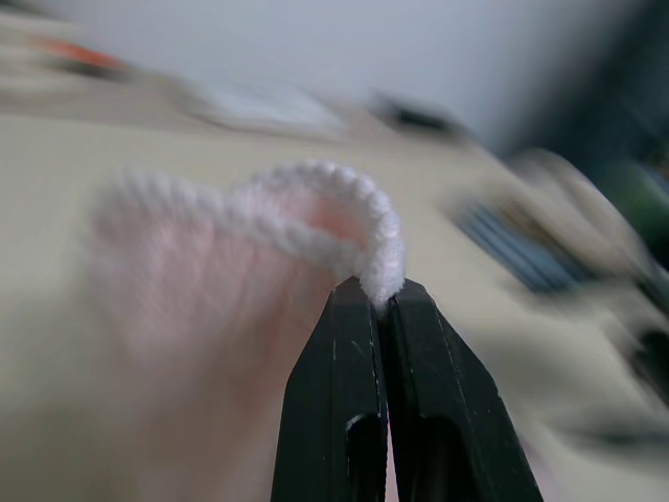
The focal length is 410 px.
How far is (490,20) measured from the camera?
78.5 centimetres

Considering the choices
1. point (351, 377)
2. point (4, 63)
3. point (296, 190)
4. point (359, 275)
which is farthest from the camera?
point (4, 63)

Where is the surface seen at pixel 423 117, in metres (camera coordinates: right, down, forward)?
(0.167, -0.255, 0.774)

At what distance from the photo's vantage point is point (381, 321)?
7.9cm

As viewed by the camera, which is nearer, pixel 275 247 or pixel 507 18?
pixel 275 247

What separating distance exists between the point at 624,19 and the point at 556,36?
0.552 feet

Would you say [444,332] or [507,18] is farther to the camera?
[507,18]

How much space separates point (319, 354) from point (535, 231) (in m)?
0.439

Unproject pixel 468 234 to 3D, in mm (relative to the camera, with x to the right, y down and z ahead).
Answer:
(162, -22, 500)

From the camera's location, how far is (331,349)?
67mm

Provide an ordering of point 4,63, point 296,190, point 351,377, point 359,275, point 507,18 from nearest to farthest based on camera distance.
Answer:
point 351,377
point 359,275
point 296,190
point 4,63
point 507,18

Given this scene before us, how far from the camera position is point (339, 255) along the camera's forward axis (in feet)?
0.323

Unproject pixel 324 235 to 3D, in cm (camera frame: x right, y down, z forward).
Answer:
(-0.3, -0.4, 10.4)

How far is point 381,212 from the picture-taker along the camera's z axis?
0.094m

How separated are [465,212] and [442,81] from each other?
39.9 centimetres

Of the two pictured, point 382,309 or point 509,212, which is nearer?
point 382,309

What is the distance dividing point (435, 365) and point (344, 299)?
0.84 inches

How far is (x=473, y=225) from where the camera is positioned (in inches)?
19.66

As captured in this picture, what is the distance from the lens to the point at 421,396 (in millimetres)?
61

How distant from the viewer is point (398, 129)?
779mm

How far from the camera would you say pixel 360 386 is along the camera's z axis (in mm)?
61

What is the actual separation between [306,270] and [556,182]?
497 mm

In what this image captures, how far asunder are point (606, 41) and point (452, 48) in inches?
15.51
